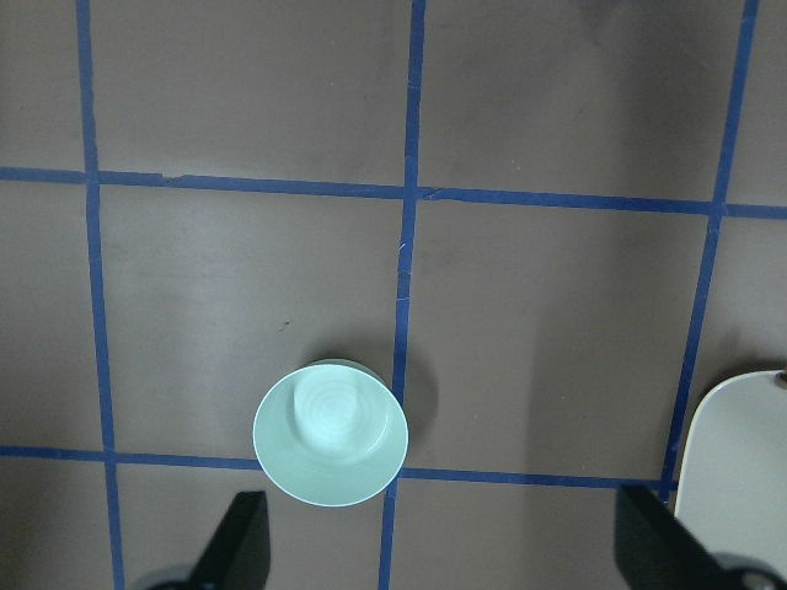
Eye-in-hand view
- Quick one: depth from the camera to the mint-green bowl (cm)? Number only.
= 49.4
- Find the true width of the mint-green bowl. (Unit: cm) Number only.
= 11.9
